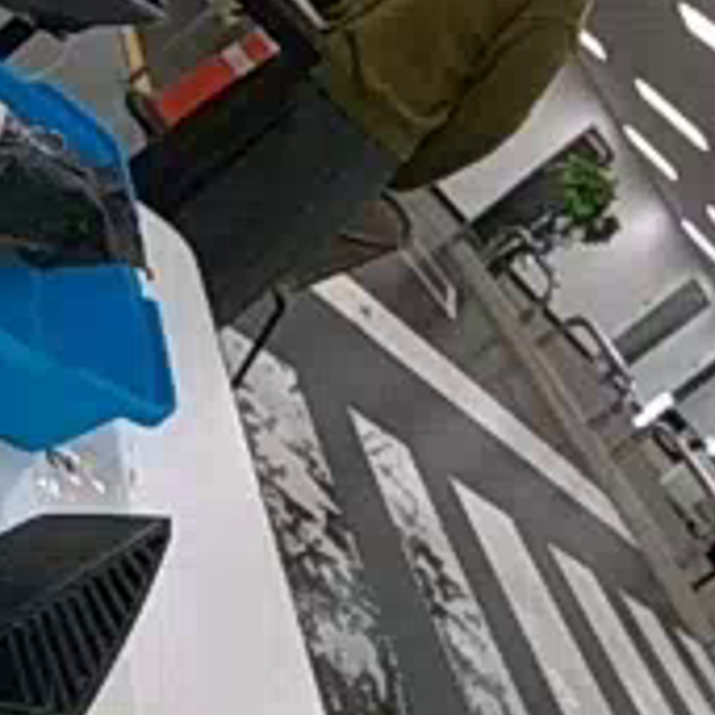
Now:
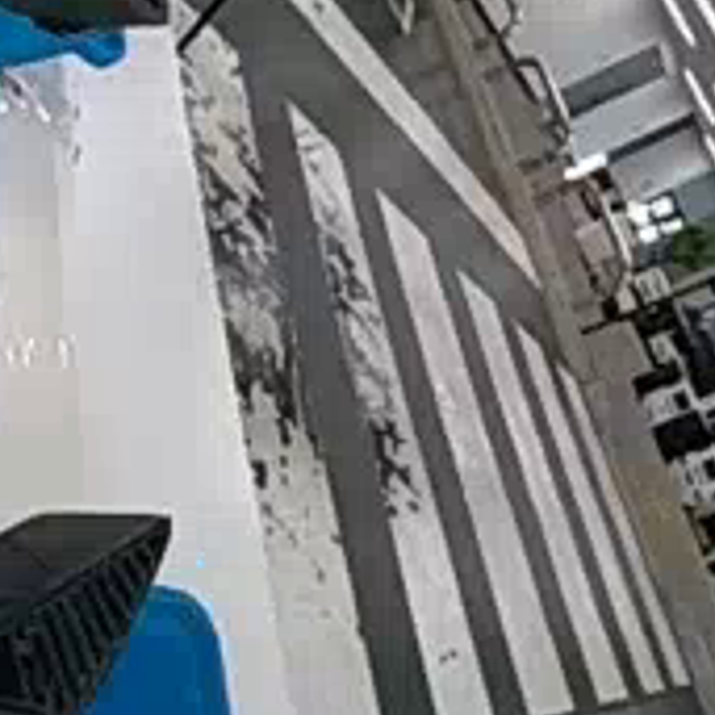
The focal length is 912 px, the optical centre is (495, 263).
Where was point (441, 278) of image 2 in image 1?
[533, 558]
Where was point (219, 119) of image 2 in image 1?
[284, 437]
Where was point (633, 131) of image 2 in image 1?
[692, 366]
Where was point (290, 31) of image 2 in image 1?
[342, 339]
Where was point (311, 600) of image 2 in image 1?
out of view
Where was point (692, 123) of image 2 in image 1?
out of view
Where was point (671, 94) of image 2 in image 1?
out of view
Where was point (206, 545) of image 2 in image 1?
out of view
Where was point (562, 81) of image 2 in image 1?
[612, 332]
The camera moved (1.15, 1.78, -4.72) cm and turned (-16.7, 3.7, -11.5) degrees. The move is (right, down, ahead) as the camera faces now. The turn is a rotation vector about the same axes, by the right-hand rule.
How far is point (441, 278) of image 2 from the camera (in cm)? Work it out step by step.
Match in image 1: (533, 558)
Lens distortion: small
With the camera's turn undone = (533, 558) rotated by (16.7, -3.7, 11.5) degrees = (443, 280)
Parallax in x = 443 − 441 = 2 px, too small to triangulate
Estimated depth ≈ 446.3 cm
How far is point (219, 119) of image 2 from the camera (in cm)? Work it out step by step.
Match in image 1: (284, 437)
Lens distortion: small
With the camera's turn undone = (284, 437) rotated by (16.7, -3.7, 11.5) degrees = (218, 119)
Parallax in x = 218 − 219 = -1 px, too small to triangulate
Estimated depth ≈ 277.6 cm
